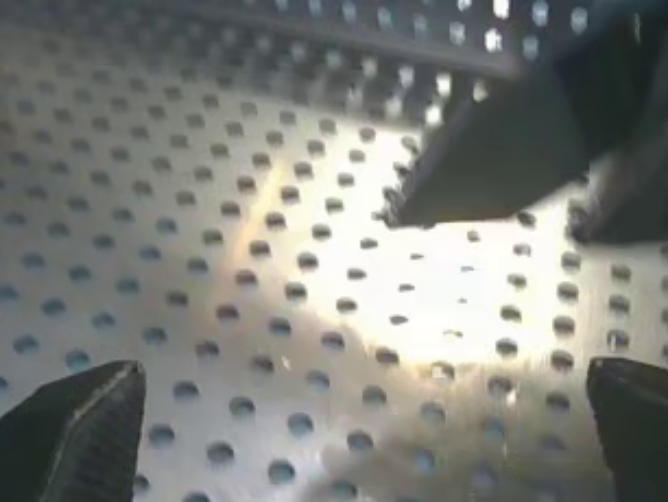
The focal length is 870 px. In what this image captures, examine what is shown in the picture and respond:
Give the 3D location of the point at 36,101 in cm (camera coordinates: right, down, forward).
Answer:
(-10.6, -5.3, 30.0)

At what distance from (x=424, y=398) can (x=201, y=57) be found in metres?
0.178

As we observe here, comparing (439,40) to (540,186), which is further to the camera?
(439,40)

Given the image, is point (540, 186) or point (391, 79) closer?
point (540, 186)

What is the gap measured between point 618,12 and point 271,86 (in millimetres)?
169

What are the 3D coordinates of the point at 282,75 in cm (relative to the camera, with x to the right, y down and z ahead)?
(-2.0, -6.6, 32.8)

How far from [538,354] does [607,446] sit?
0.425 feet

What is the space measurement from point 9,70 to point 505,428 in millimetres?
221

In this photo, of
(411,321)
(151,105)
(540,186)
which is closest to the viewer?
(540,186)

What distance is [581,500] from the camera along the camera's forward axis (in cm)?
20.0

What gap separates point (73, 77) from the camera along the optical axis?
1.028 feet

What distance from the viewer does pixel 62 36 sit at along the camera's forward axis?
33.5 centimetres

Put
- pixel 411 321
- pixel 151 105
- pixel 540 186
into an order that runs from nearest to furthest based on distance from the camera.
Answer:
pixel 540 186 → pixel 411 321 → pixel 151 105

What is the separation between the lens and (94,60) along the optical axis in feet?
1.062

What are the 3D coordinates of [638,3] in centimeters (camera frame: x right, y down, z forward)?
(5.8, -4.7, 17.0)

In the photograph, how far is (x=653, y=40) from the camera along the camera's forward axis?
0.170 meters

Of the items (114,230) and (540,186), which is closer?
(540,186)

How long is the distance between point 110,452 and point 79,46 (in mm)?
274

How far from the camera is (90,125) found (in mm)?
292

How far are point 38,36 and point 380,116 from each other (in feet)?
0.454

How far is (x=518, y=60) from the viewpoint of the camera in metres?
0.345

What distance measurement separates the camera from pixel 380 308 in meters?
0.239

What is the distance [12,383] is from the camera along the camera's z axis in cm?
20.4
